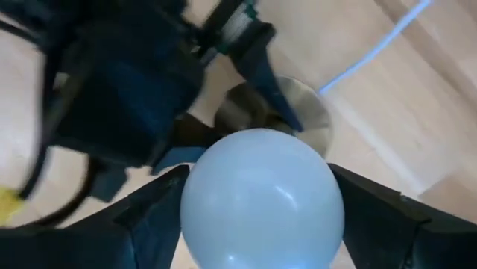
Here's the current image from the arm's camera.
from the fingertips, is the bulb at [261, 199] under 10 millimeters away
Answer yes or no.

no

